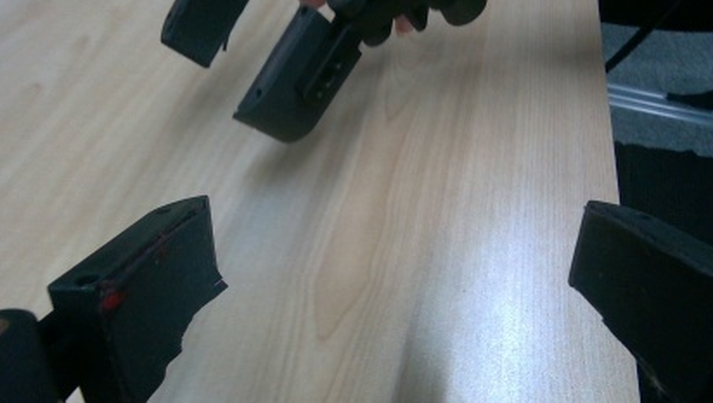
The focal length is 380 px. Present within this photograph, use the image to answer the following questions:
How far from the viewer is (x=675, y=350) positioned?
6.9 cm

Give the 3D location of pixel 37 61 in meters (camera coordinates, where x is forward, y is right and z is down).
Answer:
(0.249, -0.212, -0.093)

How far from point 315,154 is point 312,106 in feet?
0.280

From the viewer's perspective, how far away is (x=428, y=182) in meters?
0.197

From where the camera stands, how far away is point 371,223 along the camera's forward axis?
0.603 ft

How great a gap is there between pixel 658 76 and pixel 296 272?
1.279 m

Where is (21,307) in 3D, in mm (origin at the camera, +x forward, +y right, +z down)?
(163, -145, 46)

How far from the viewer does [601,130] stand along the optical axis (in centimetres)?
21.5

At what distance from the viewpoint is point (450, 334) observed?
156 mm

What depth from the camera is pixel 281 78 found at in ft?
0.364

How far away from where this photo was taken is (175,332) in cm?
6.6

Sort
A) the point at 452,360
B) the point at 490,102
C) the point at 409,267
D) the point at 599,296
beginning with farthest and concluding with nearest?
the point at 490,102 > the point at 409,267 > the point at 452,360 > the point at 599,296

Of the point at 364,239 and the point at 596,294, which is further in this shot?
the point at 364,239

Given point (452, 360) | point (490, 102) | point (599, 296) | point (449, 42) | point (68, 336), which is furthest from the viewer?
point (449, 42)

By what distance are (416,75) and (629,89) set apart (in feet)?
3.488

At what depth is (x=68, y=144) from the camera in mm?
211

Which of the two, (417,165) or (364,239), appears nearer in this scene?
(364,239)

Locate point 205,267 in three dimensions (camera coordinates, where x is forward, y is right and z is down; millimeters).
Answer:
(77, -31, 13)

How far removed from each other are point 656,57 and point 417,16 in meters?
1.296

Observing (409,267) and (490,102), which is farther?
(490,102)

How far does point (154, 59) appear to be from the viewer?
0.819ft

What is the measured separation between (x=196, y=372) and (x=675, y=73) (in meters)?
1.371

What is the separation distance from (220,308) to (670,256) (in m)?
0.154
